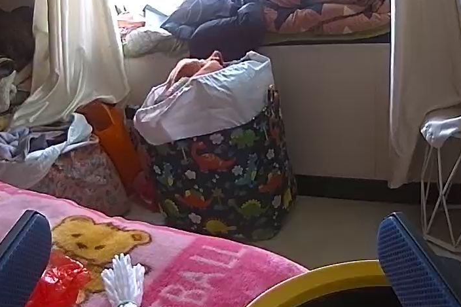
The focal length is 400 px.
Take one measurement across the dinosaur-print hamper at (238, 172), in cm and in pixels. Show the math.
Real size ≈ 50.3 cm
Opposite edges: (157, 197), (289, 158)
Size in the image = √((289 - 157)² + (197 - 158)²) = 138 px
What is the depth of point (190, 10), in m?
1.820
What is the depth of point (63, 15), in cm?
177.4
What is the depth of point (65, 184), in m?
1.429
